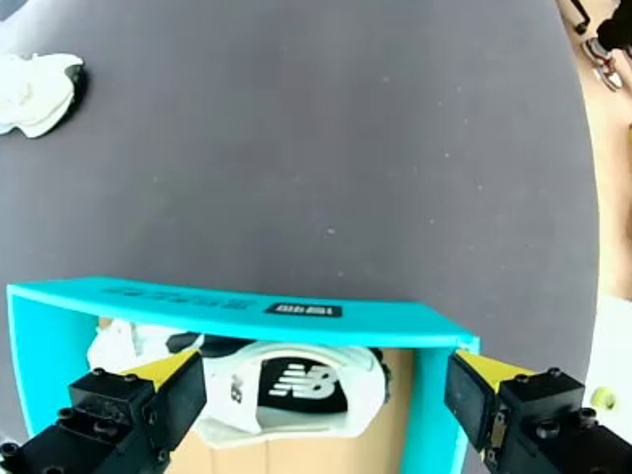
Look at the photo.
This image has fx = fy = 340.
How far does the camera sit from the boxed shoe near (285, 389)?
A. 0.275 m
B. 0.127 m
A
How far does the camera sit from the spot at (172, 65)?
A. 0.090 m
B. 0.224 m
C. 0.142 m
D. 0.354 m
D
How far does the camera sit from the spot at (319, 431)?
A. 0.132 m
B. 0.079 m
C. 0.220 m
C
How far does the camera sit from the spot at (311, 240)?
A. 0.932 m
B. 0.555 m
C. 1.564 m
D. 0.331 m
D
